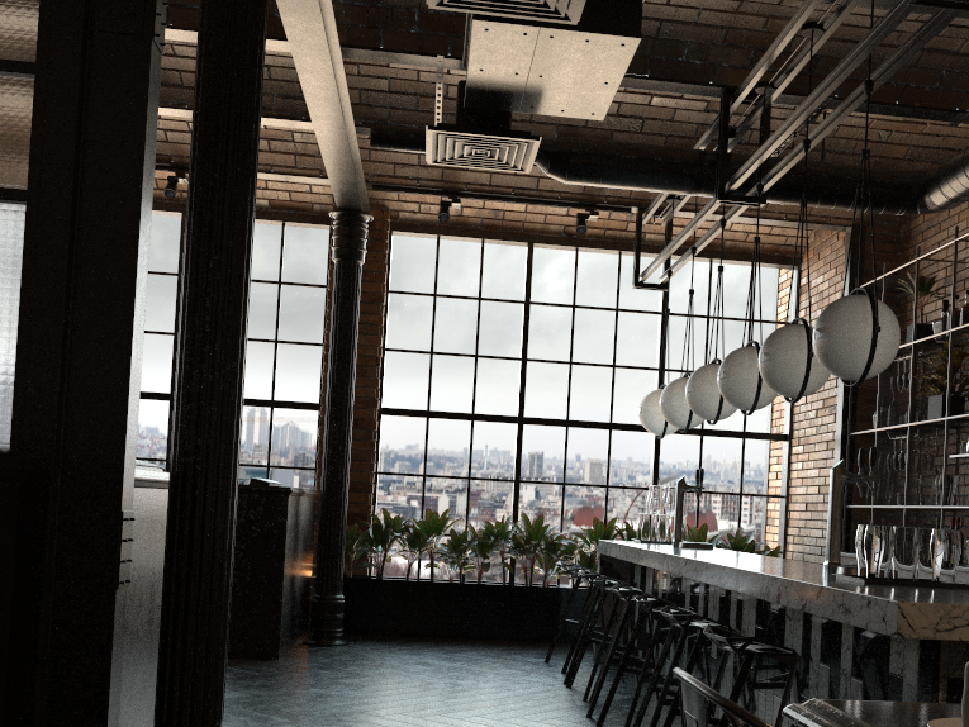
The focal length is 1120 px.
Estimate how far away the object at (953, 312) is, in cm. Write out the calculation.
Edge pixels: (958, 294), (950, 328)
Physical span ≈ 23.7 cm
Span in pixels = √((958 - 950)² + (328 - 294)²) = 35 px
Distance = focal length × physical span / span in pixels = 1120 × 23.7 / 35 = 758.4 cm
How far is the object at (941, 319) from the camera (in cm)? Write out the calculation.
Edge pixels: (942, 300), (941, 333)
Physical span ≈ 22.9 cm
Span in pixels = √((942 - 941)² + (333 - 300)²) = 33 px
Distance = focal length × physical span / span in pixels = 1120 × 22.9 / 33 = 777.2 cm
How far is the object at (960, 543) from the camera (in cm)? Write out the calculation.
Edge pixels: (958, 517), (960, 565)
Physical span ≈ 31.1 cm
Span in pixels = √((960 - 958)² + (565 - 517)²) = 48 px
Distance = focal length × physical span / span in pixels = 1120 × 31.1 / 48 = 725.7 cm
